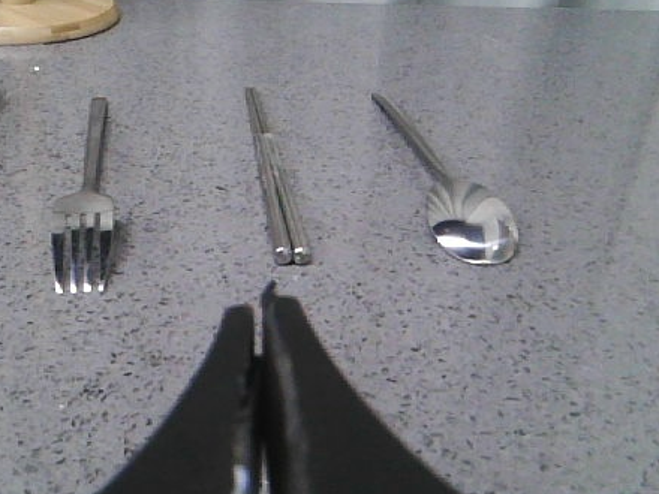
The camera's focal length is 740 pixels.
(1) How long is a straight line from the fingertips to the spoon? Round it.
Solution: 0.21 m
(2) Is the fork seen at <83, 225> leftward or rightward of the gripper?
Solution: left
(3) Robot self-check: advance 0.08 m in gripper direction; still short of the fork seen at <83, 225>? (Y/N)
Solution: Y
